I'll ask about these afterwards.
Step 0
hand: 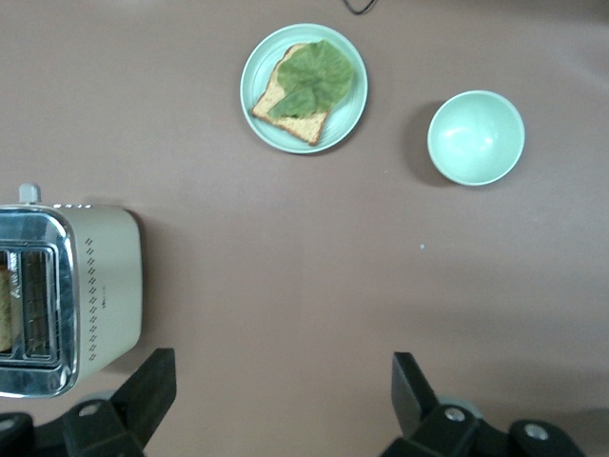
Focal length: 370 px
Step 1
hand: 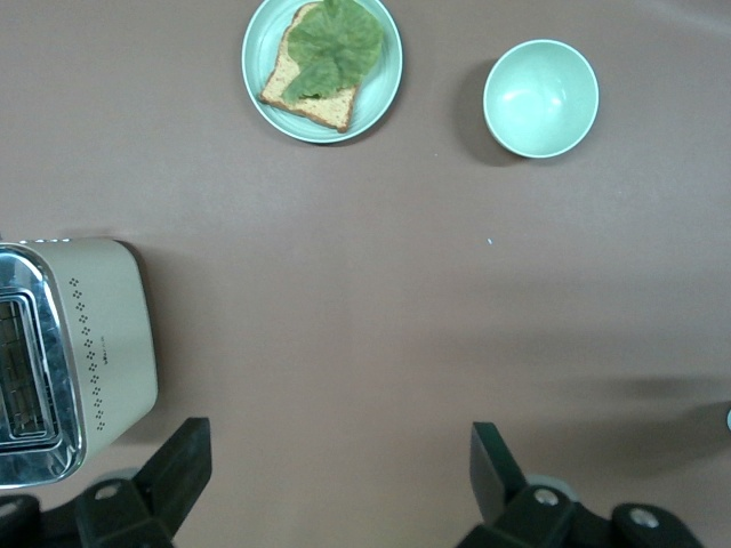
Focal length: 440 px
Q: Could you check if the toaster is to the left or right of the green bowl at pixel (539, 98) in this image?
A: left
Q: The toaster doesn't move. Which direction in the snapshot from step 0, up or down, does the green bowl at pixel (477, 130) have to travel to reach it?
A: down
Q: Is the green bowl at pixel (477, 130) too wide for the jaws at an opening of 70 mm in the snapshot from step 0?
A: yes
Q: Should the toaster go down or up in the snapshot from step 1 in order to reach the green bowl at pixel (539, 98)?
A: up
